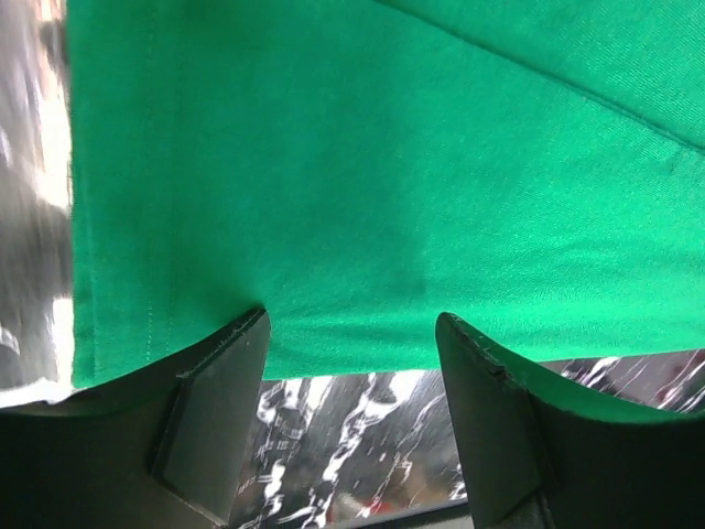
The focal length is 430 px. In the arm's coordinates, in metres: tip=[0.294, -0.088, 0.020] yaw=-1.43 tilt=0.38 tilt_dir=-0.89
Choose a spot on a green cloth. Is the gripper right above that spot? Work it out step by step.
Green cloth: pixel (364, 168)
Where the gripper would land: (336, 297)
Offset right in the picture: about 0.011 m
Offset up in the picture: about 0.049 m
Picture right, in the arm's axes = (cos(yaw), sin(yaw)) = (cos(-1.43), sin(-1.43)) = (0.140, -0.990)
Picture up, in the arm's axes = (-sin(yaw), cos(yaw)) = (0.990, 0.140)
Move = offset right * picture right + offset up * picture up = 0.011 * (0.140, -0.990) + 0.049 * (0.990, 0.140) = (0.050, -0.004) m
Target = tip + move = (0.294, -0.088) + (0.050, -0.004) = (0.344, -0.092) m
Distance to move = sqrt(0.050^2 + (-0.004)^2) = 0.050 m
Lined up (within 0.02 m)? 0.050 >= 0.02, so no
